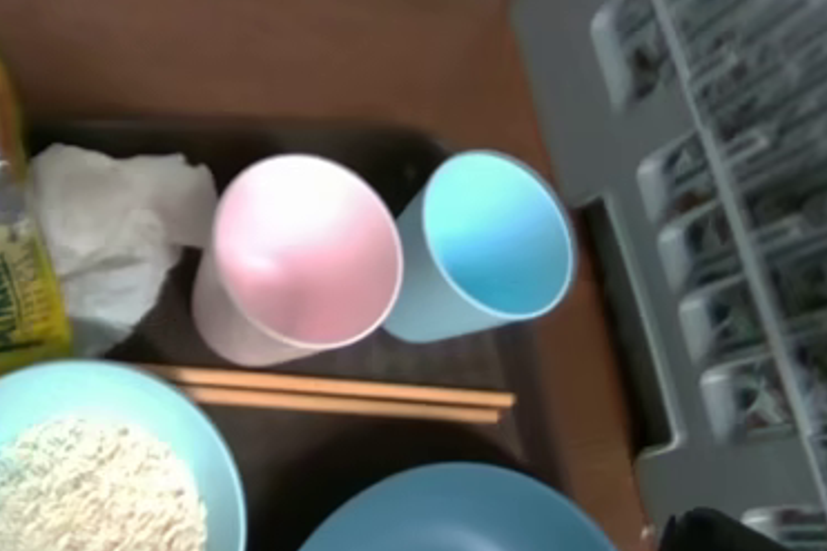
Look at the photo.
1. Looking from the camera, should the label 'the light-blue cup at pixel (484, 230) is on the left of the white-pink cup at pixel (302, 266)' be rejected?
Yes.
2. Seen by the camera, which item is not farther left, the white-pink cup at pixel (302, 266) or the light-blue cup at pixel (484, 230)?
The light-blue cup.
